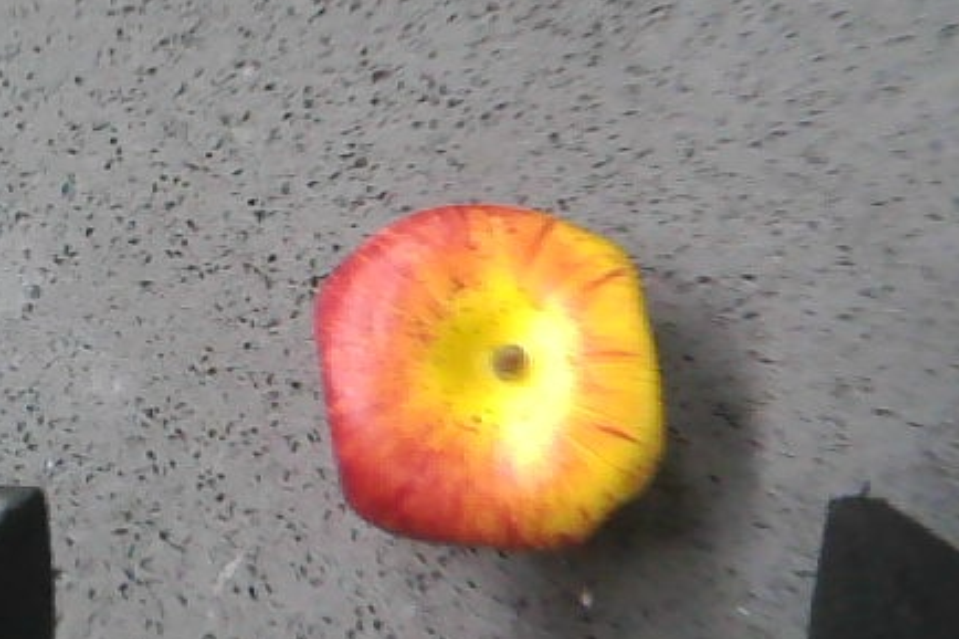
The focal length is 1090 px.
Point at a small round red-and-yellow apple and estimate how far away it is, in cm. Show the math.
Position in the image: (493, 383)
Edges: (465, 206), (516, 547)
Apparent span = √((516 - 465)² + (547 - 206)²) = 345 px
Actual span ≈ 6.3 cm
Distance from the camera = focal length × actual span / apparent span = 1090 × 6.3 / 345 = 19.9 cm
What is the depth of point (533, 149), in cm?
27.3
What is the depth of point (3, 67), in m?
0.271
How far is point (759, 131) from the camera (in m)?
0.278
